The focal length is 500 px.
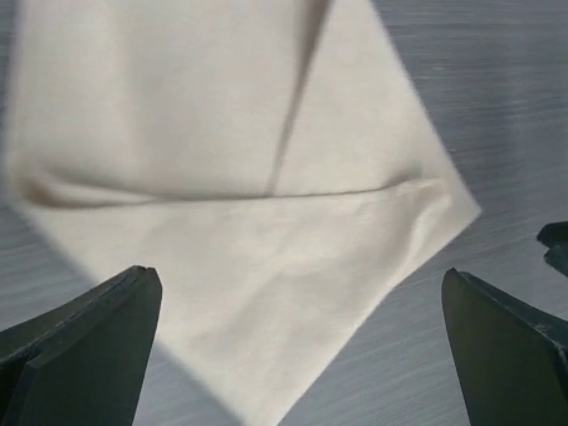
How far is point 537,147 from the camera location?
42.2 centimetres

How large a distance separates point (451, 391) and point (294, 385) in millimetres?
162

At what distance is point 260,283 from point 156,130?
117mm

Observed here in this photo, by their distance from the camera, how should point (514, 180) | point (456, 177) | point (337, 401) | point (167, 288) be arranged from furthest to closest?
point (514, 180)
point (456, 177)
point (337, 401)
point (167, 288)

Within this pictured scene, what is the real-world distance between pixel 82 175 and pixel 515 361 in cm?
24.8

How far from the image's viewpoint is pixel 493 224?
40.8 centimetres

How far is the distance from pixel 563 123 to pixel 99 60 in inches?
15.30

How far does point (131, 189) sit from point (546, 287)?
14.59 inches

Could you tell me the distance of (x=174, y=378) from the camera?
0.310m

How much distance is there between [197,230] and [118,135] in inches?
2.82

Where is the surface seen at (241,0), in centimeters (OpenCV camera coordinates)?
(-2.6, -13.1, 30.6)

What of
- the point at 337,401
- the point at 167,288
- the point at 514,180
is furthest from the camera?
the point at 514,180

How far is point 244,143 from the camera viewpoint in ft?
1.032

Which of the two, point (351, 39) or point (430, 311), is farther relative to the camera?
point (430, 311)

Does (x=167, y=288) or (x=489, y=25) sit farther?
(x=489, y=25)

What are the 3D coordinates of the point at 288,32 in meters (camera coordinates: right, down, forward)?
(0.003, -0.117, 0.320)

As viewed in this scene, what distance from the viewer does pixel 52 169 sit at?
0.273 m

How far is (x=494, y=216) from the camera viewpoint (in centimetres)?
40.8

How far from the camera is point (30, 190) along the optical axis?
0.888ft

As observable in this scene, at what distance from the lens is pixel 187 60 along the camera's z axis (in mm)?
297

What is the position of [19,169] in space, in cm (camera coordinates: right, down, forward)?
(-14.0, -2.3, 26.8)

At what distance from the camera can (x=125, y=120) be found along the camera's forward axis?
0.286 metres

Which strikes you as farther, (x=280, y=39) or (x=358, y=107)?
(x=358, y=107)
